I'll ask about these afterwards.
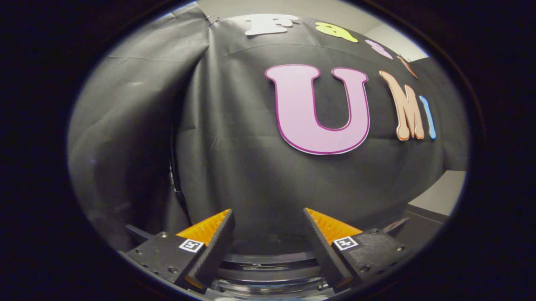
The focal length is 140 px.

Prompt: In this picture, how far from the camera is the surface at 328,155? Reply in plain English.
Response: Seen from the camera, the surface at 328,155 lies at a depth of 316 mm.

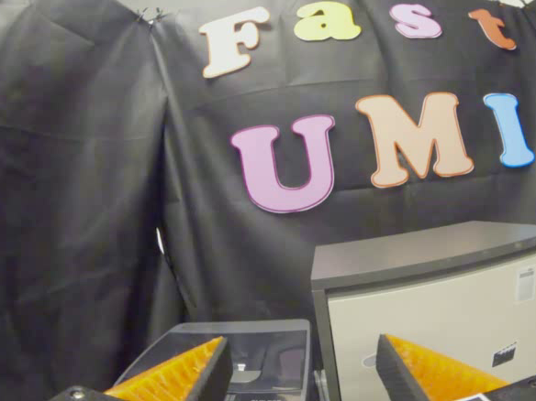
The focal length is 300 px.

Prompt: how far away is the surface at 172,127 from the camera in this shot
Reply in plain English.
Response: The surface at 172,127 has a depth from the camera of 809 mm.

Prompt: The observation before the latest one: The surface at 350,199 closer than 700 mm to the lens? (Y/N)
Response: Y

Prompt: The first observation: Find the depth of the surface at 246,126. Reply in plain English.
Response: The range from the camera to the surface at 246,126 is 318 mm.

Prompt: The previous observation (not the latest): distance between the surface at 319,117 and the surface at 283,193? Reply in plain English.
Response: distance from the surface at 319,117 to the surface at 283,193 is roughly 232 mm

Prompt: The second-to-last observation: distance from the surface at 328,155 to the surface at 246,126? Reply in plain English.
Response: The distance from the surface at 328,155 to the surface at 246,126 is 213 mm.

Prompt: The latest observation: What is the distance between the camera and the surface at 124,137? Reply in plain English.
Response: As far as I can tell, the surface at 124,137 is 718 mm from the camera.

